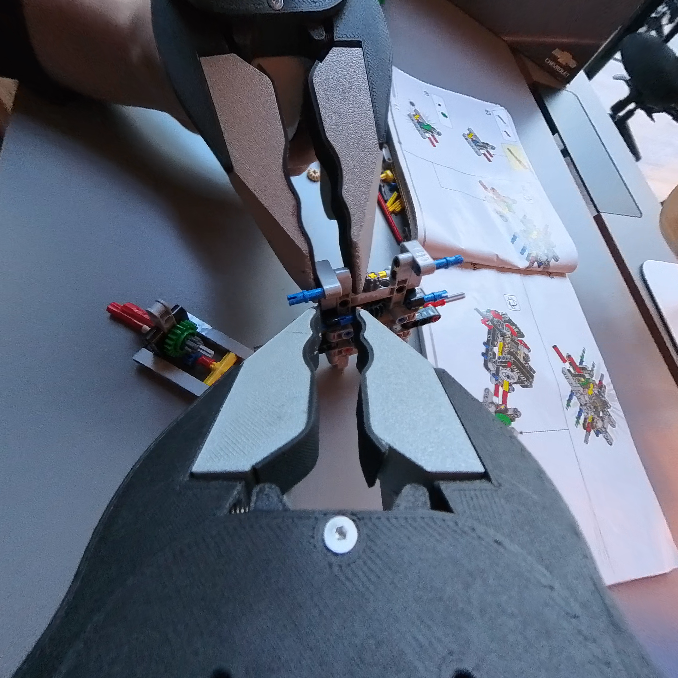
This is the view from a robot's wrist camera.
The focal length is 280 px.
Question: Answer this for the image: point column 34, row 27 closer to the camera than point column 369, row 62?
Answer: no

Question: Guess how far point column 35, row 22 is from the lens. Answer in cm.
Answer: 17.1

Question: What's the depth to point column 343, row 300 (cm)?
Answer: 14.7

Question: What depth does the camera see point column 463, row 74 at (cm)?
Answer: 39.3

